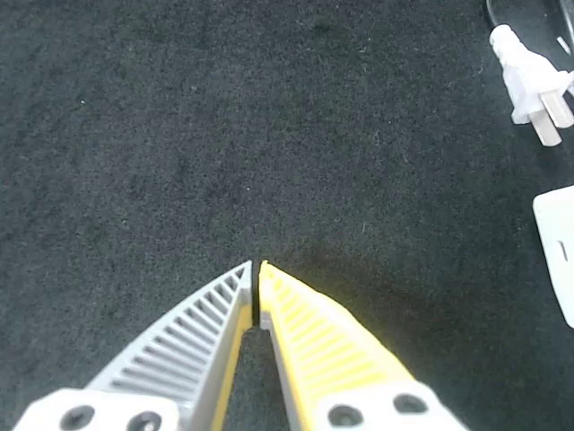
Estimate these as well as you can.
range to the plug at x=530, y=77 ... 14.7 centimeters.
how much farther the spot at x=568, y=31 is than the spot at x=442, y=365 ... 3.0 centimeters.
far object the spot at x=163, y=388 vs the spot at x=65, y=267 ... The spot at x=65, y=267.
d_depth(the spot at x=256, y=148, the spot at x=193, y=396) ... 8.1 centimeters.
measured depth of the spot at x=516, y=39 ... 16.0 centimeters.
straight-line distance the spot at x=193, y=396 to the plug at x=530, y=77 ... 15.2 centimeters.
